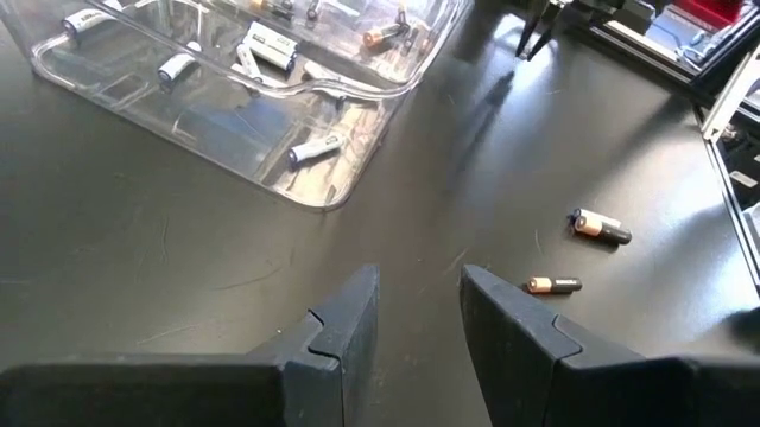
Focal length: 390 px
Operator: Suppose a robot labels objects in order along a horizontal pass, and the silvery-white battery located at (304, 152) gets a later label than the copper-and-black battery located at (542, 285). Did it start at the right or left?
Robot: Right
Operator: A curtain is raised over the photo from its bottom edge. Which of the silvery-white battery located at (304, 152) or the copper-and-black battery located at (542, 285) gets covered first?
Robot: The copper-and-black battery
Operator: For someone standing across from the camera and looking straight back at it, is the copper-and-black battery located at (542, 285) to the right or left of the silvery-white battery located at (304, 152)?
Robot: Left
